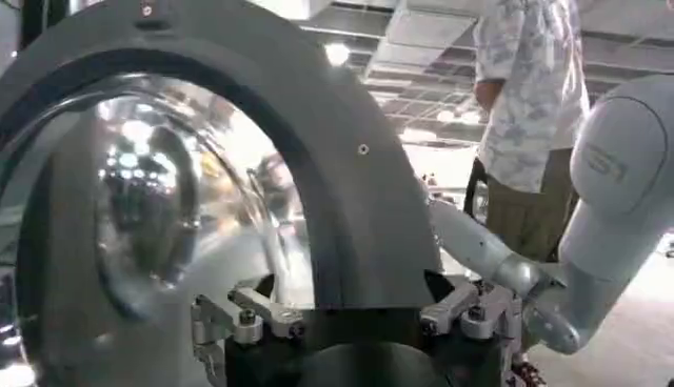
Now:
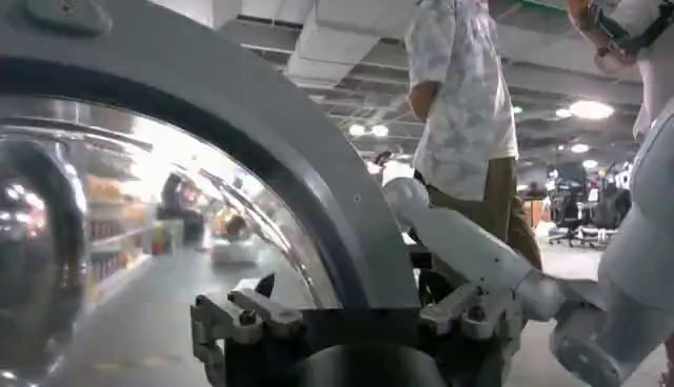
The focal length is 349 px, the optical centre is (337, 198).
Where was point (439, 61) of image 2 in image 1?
[505, 56]
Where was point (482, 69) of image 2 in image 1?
[552, 62]
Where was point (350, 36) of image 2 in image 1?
[442, 19]
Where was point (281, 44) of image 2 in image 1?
[372, 29]
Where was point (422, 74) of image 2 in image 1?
[487, 69]
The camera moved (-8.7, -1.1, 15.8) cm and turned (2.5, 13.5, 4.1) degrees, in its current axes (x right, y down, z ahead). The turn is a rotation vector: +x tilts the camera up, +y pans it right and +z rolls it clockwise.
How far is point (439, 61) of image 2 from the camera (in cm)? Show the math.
Match in image 1: (505, 56)
Lens distortion: small
Corrected for the turn = (505, 56) rotated by (-2.5, -13.5, -4.1) degrees = (402, 76)
Parallax in x = 402 - 439 = -37 px
Pixels from centre = 402 - 337 = 65 px
Depth = (focal length * move right - pixels from centre * move ahead) / parallax = (349 * (-8.7) - 65 * 15.8) / (-37) = (-3036.3 - 1027) / (-37) = -4063.3 / (-37) = 109.8 cm
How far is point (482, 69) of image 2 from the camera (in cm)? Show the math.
Match in image 1: (552, 62)
Lens distortion: small
Corrected for the turn = (552, 62) rotated by (-2.5, -13.5, -4.1) degrees = (441, 81)
Parallax in x = 441 - 482 = -41 px
Pixels from centre = 441 - 337 = 104 px
Depth = (focal length * move right - pixels from centre * move ahead) / parallax = (349 * (-8.7) - 104 * 15.8) / (-41) = (-3036.3 - 1643.2) / (-41) = -4679.5 / (-41) = 114.1 cm
